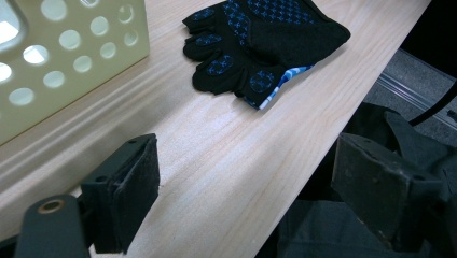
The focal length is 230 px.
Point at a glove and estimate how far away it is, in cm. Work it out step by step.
Position in the image: (259, 41)
Edge pixels: (184, 54), (329, 54)
Apparent span = 329 − 184 = 145 px
Physical span ≈ 10.3 cm
Depth = focal length × physical span ÷ apparent span = 230 × 10.3 ÷ 145 = 16.3 cm
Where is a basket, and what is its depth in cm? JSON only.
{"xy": [80, 40], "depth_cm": 10.7}
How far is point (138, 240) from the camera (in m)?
0.100
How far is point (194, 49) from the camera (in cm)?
15.7
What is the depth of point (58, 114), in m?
0.124
